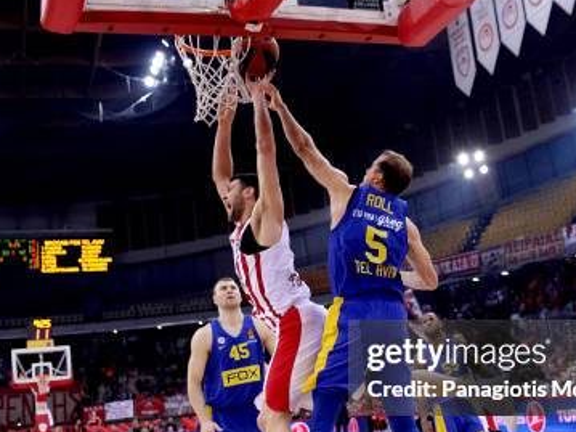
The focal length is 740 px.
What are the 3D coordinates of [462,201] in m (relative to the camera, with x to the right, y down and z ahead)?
(6.28, -0.50, 27.07)

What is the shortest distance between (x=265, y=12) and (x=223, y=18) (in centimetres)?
36

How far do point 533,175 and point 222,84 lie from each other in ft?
68.4

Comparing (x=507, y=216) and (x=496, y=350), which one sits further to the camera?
(x=507, y=216)

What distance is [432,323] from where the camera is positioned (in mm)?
7448

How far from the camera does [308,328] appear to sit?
165 inches

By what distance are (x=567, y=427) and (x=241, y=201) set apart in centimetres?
1305

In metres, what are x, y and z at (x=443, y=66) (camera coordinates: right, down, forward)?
(4.85, -4.65, 23.77)

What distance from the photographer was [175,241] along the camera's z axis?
112 feet

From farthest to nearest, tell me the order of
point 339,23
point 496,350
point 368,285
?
point 496,350 → point 339,23 → point 368,285

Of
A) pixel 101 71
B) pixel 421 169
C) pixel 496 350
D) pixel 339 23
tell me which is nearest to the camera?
pixel 339 23

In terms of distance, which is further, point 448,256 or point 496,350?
point 448,256

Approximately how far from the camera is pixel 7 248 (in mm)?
25654

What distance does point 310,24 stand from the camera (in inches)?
215

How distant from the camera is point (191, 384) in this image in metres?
5.19

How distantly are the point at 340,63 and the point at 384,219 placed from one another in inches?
711

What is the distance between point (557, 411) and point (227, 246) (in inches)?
783

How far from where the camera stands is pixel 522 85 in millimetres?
25465

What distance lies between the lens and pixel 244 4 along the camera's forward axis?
16.5 ft

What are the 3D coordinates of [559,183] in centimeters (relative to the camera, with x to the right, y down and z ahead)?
(846, -98, 2367)

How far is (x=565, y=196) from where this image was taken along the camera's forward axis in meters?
22.8

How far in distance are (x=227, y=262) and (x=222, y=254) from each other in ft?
1.80

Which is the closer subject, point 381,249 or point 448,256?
point 381,249
